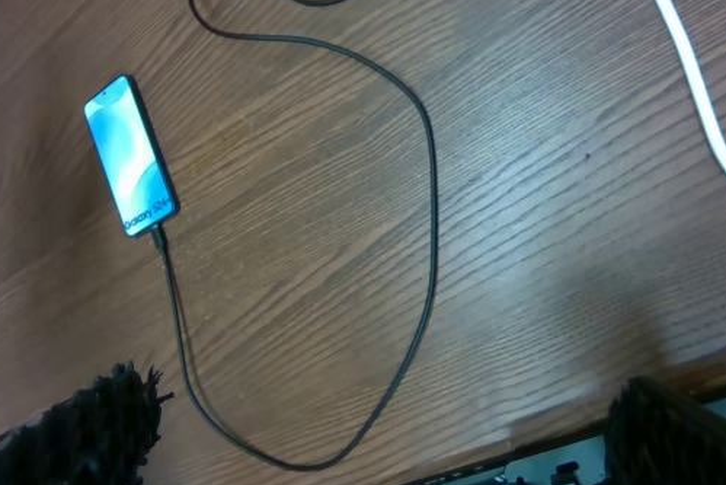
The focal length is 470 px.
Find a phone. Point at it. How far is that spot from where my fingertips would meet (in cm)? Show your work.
Where the fingertips would meet: at (393, 399), depth ≈ 9.5 cm
Phone: at (115, 112), depth ≈ 49.1 cm
Ahead = object depth - fingertip depth = 49.1 - 9.5 = 39.6 cm
Right of the fingertips ≈ -29.1 cm
Down from the fingertips ≈ -15.3 cm
Total distance = √(ahead² + right² + down²) = √(39.6² + (-29.1)² + (-15.3)²) = 51.5 cm
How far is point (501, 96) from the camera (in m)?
0.36
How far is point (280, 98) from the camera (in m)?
0.43
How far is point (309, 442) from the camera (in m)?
0.43
